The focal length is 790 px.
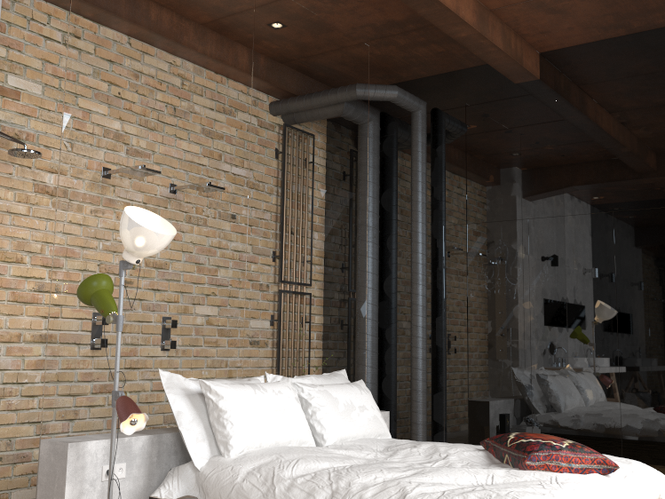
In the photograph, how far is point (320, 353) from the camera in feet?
18.1

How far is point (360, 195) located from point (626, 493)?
312 centimetres

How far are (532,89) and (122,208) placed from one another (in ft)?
12.3

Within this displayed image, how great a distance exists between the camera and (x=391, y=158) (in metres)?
7.14

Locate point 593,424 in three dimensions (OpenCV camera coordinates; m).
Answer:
(1.92, 1.29, 5.87)

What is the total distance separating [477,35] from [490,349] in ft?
8.12

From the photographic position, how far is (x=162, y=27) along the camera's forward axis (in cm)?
445

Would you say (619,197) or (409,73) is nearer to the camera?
(619,197)

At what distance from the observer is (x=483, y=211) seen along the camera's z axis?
656 cm

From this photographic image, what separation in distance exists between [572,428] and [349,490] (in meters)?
3.15

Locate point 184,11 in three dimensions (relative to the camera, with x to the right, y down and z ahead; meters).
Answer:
(-0.88, -1.41, 4.60)

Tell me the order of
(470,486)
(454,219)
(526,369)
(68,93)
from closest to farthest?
(470,486) < (68,93) < (526,369) < (454,219)

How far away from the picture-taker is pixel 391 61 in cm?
666

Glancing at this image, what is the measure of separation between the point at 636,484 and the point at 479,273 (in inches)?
116

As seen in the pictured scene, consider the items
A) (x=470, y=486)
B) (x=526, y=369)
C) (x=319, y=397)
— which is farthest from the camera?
(x=526, y=369)

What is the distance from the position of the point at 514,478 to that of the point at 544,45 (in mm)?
3922

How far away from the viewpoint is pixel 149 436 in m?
3.94

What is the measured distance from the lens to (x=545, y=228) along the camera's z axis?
624 centimetres

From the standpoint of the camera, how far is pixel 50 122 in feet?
16.5

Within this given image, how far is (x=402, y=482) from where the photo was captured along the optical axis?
10.9ft

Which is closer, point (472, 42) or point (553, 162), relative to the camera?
point (472, 42)

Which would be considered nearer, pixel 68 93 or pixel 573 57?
pixel 68 93

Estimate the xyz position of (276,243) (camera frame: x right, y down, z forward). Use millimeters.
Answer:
(-370, -38, 5194)
